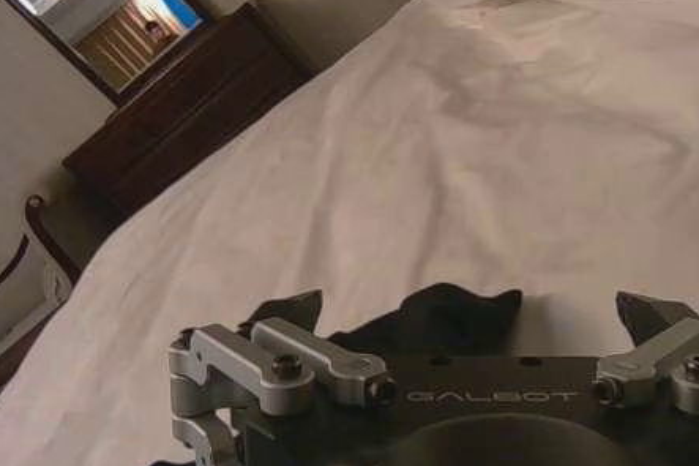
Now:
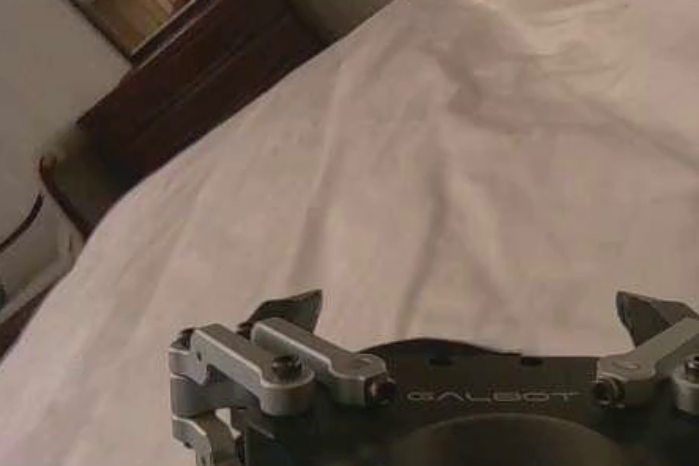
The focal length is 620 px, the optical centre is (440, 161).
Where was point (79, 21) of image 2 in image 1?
[64, 63]
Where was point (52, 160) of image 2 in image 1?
[38, 200]
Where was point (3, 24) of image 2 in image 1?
out of view
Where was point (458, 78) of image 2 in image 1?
[448, 86]
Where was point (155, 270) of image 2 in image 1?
[160, 287]
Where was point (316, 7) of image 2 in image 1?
[299, 42]
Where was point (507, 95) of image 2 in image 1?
[494, 98]
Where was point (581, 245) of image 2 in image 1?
[569, 211]
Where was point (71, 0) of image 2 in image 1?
[55, 43]
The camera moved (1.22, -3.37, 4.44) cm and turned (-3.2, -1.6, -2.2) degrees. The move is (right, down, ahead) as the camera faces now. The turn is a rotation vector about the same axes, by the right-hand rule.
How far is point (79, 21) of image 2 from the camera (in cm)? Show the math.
In image 1: (64, 63)
Lens distortion: small
Without the rotation = (64, 63) rotated by (3.2, 1.6, 2.2) degrees = (88, 15)
Disparity in x = 88 − 79 = 9 px, too small to triangulate
Depth ≈ 306.0 cm
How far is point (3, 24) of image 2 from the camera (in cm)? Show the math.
In image 1: out of view, so can't triangulate
Depth ≈ 300.8 cm
